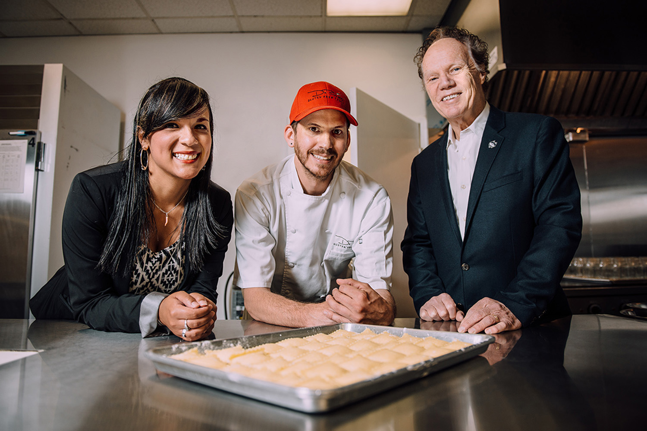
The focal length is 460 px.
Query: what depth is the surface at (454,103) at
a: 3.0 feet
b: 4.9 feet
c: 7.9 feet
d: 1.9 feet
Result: b
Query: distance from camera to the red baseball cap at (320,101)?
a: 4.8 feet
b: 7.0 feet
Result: a
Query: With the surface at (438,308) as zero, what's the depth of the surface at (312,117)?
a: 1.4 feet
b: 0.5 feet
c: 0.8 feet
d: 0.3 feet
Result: c
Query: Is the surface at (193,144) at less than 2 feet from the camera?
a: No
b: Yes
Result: a
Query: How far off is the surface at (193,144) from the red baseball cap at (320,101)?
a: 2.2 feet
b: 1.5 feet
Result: b
